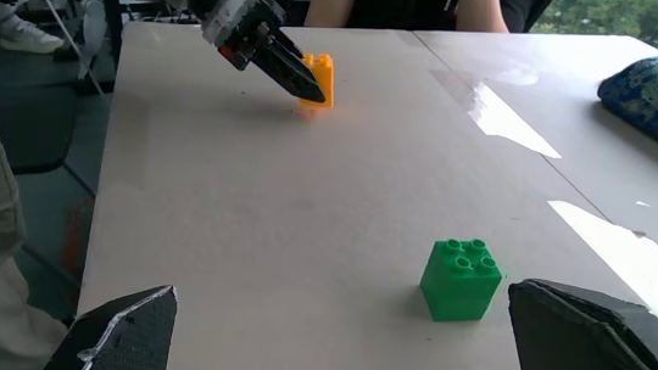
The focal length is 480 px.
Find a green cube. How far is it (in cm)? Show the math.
Position in the image: (461, 279)
Opposite edges: (422, 279), (501, 279)
Apparent size = 501 - 422 = 79 px
Actual size ~ 4.4 cm
Depth = focal length * actual size / apparent size = 480 * 4.4 / 79 = 26.7 cm
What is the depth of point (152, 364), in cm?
8.7
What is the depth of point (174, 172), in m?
0.350
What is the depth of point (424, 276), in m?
0.277
